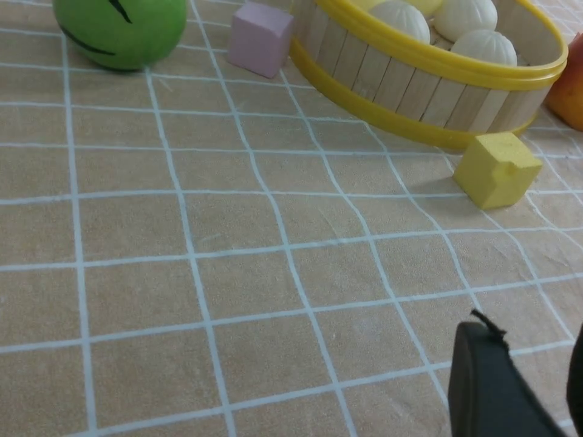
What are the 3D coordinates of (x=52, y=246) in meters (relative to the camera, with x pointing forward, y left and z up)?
(0.246, 0.104, -0.012)

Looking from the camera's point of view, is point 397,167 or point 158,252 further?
point 397,167

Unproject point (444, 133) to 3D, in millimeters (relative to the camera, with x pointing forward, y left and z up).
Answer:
(377, -107, 59)

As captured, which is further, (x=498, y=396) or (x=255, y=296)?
(x=255, y=296)

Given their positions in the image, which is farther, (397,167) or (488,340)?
(397,167)

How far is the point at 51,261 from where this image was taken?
0.24 metres

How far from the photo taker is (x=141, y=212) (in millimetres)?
272

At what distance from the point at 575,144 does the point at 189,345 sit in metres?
0.36

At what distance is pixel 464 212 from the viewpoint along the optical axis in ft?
1.12

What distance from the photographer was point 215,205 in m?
0.29

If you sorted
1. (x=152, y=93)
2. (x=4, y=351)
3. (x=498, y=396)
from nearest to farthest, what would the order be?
(x=498, y=396) < (x=4, y=351) < (x=152, y=93)

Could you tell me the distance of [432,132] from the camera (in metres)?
0.38

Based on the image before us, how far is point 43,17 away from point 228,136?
150 millimetres

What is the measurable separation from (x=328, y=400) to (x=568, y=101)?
34.6cm

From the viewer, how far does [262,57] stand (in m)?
0.38

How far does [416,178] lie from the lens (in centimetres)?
35.3

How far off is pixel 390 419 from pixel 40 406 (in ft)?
0.44

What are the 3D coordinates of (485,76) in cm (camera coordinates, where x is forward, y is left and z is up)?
(34.9, -12.5, 9.2)

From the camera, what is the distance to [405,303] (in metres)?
0.27

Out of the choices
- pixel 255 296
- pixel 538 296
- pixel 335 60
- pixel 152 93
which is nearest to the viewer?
pixel 255 296

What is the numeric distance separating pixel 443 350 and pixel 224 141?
0.561ft

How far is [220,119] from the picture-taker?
13.48 inches

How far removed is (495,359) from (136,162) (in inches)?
9.36
